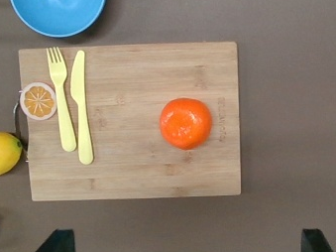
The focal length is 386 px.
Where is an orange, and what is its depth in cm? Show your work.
Location: (186, 123)
Edges: (159, 123), (211, 123)
Apparent span = 211 - 159 = 52 px
True span ≈ 7.3 cm
Depth = focal length · true span / apparent span = 386 · 7.3 / 52 = 54.2 cm
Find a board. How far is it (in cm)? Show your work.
Location: (130, 173)
Edges: (28, 125), (239, 118)
Apparent span = √((239 - 28)² + (125 - 118)²) = 211 px
True span ≈ 32.3 cm
Depth = focal length · true span / apparent span = 386 · 32.3 / 211 = 59.1 cm
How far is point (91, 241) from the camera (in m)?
0.618
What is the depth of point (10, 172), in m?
0.607
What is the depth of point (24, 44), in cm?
58.5
